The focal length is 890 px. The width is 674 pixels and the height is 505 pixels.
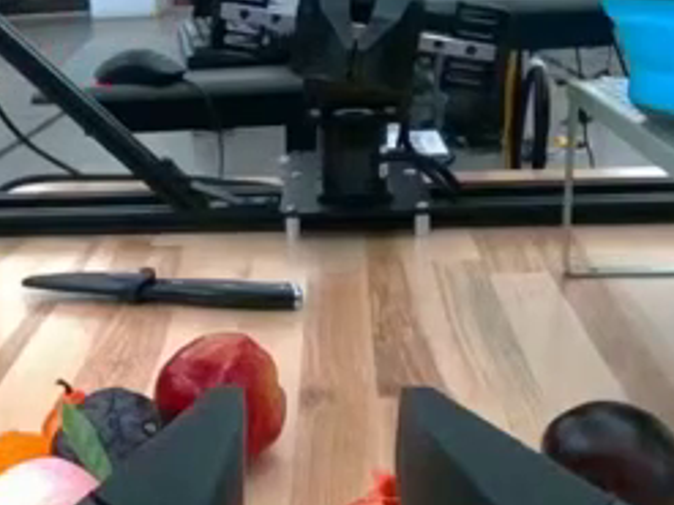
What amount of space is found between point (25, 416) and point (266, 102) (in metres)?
0.71

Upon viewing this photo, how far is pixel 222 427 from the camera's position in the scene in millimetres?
91

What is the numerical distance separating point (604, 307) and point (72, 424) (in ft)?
1.28

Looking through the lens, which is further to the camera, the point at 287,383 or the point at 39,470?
the point at 287,383

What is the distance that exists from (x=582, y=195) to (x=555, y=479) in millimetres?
725

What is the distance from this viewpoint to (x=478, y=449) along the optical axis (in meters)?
0.09

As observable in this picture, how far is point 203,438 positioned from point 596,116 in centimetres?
50.8

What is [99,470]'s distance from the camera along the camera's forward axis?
321 mm

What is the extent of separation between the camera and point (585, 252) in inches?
27.59

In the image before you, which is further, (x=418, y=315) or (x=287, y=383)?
(x=418, y=315)

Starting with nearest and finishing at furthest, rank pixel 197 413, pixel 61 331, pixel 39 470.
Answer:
1. pixel 197 413
2. pixel 39 470
3. pixel 61 331

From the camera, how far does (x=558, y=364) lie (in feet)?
1.73

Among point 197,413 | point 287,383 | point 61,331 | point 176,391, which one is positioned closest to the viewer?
point 197,413

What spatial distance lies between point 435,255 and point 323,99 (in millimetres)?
156

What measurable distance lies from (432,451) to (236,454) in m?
0.02

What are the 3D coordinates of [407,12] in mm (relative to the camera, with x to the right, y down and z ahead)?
(40, -142, 538)

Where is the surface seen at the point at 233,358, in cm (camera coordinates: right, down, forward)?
(-4.9, 5.0, 40.9)

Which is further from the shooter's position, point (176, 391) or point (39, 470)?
point (176, 391)

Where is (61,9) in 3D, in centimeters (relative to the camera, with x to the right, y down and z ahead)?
(-153.3, -134.6, 482.8)

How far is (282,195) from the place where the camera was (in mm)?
779

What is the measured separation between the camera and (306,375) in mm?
513

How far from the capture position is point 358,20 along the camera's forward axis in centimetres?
54.0

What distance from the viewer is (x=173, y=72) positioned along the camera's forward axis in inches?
43.09
